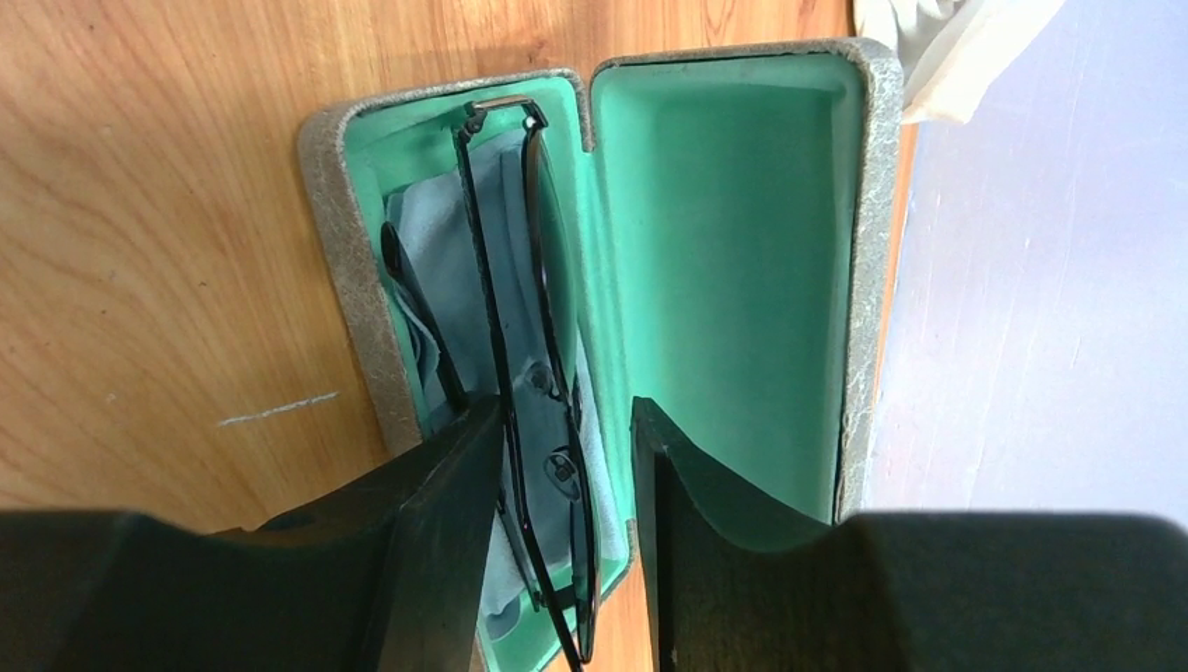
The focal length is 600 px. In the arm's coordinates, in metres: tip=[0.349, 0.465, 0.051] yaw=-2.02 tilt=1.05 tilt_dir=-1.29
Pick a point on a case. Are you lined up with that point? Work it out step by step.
Case: at (723, 147)
Going straight down, the gripper lands at: (558, 409)
Error right in the image ≈ 0.014 m
Error up in the image ≈ 0.062 m
Image right, in the arm's axes = (cos(yaw), sin(yaw)) = (cos(-2.02), sin(-2.02)) = (-0.434, -0.901)
Image up, in the arm's axes = (-sin(yaw), cos(yaw)) = (0.901, -0.434)
Move = error right × image right + error up × image up = 0.014 × (-0.434, -0.901) + 0.062 × (0.901, -0.434) = (0.050, -0.040) m
Goal = tip + move = (0.349, 0.465) + (0.050, -0.040) = (0.399, 0.425) m
Distance to move = √(0.050² + (-0.040)²) = 0.064 m
Lined up (within 0.02 m)? 0.064 ≥ 0.02, so no
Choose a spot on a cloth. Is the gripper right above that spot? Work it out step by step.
Cloth: at (954, 38)
Going straight down, the gripper lands at: (558, 409)
Error right in the image ≈ 0.261 m
Error up in the image ≈ 0.125 m
Image right, in the arm's axes = (cos(yaw), sin(yaw)) = (cos(-2.02), sin(-2.02)) = (-0.434, -0.901)
Image up, in the arm's axes = (-sin(yaw), cos(yaw)) = (0.901, -0.434)
Move = error right × image right + error up × image up = 0.261 × (-0.434, -0.901) + 0.125 × (0.901, -0.434) = (-0.001, -0.289) m
Goal = tip + move = (0.349, 0.465) + (-0.001, -0.289) = (0.348, 0.176) m
Distance to move = √((-0.001)² + (-0.289)²) = 0.289 m
Lined up (within 0.02 m)? 0.289 ≥ 0.02, so no
